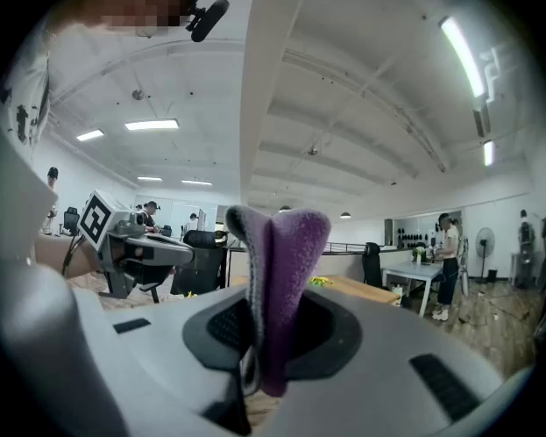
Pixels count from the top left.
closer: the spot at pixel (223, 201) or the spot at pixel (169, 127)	The spot at pixel (169, 127)
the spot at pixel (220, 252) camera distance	1.27 m
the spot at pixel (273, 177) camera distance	4.86 m
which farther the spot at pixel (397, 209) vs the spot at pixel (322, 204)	The spot at pixel (322, 204)
